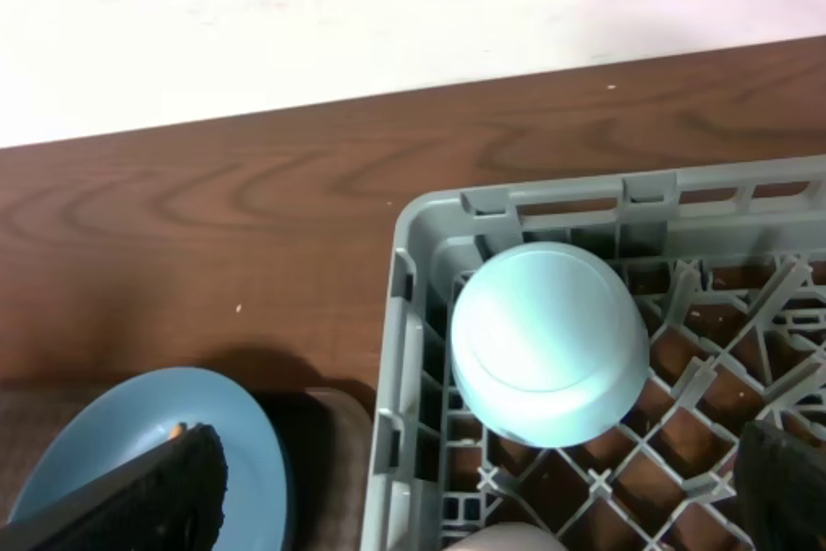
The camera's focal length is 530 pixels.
Say how far the tool tip is from the light blue bowl located at (125, 423). I need it in centimetres.
Answer: 39.1 cm
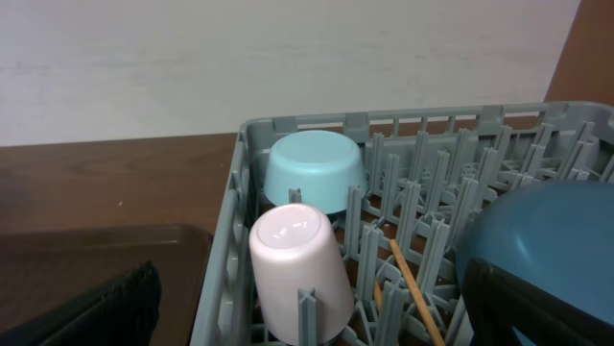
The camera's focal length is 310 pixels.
Say how far the tool tip is from the wooden chopstick located at (420, 304). I need it in centimetres.
Answer: 19.6 cm
